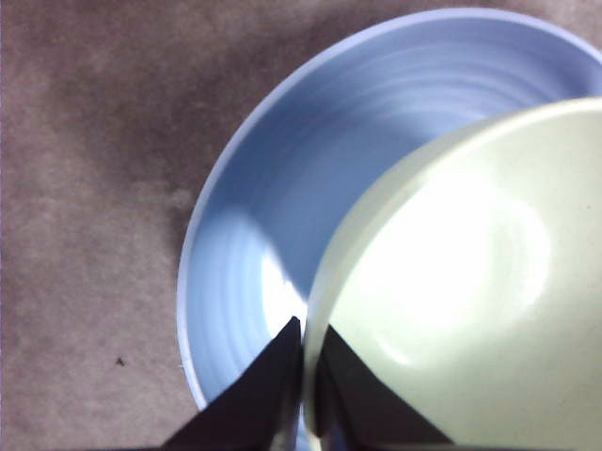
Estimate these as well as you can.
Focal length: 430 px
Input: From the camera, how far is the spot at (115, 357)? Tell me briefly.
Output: About 0.170 metres from the camera.
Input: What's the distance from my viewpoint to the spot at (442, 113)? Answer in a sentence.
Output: It's roughly 0.165 metres from the lens.
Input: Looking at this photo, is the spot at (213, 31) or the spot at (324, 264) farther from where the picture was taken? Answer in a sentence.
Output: The spot at (213, 31) is the farther one.
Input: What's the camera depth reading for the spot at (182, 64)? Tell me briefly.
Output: 0.150 metres or so.
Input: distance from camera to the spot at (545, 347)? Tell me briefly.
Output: Estimated at 0.163 metres.
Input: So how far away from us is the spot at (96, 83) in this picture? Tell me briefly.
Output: Maybe 0.147 metres.
